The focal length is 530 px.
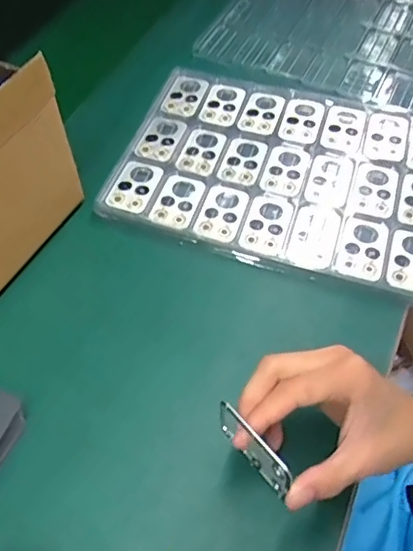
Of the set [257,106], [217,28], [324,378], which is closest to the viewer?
[324,378]

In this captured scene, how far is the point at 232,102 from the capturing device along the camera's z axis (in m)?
0.586

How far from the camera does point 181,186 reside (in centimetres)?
51.8

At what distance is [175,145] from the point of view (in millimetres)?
546

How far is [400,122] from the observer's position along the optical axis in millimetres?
565

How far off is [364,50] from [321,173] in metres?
0.223

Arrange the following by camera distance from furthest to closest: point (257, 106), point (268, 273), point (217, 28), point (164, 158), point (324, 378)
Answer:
1. point (217, 28)
2. point (257, 106)
3. point (164, 158)
4. point (268, 273)
5. point (324, 378)

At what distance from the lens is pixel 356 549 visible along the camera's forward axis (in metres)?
0.512

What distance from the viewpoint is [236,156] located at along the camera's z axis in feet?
1.785

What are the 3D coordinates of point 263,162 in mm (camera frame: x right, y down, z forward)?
(57, -112, 540)

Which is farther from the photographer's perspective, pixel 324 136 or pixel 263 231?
pixel 324 136

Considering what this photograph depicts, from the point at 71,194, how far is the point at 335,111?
0.292 m

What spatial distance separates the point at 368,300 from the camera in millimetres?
468

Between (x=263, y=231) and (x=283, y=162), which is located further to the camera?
(x=283, y=162)

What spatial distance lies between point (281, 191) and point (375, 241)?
0.099m

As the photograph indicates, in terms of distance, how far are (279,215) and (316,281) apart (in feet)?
0.247

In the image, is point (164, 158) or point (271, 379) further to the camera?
point (164, 158)

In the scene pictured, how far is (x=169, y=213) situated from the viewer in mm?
497

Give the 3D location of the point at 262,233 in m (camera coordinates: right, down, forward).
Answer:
(0.050, -0.038, 0.489)

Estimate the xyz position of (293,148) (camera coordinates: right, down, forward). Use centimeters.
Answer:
(8.8, -12.9, 55.1)

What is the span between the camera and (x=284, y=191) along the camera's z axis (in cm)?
51.9

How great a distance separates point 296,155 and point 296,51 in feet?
0.545

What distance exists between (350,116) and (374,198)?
0.365ft
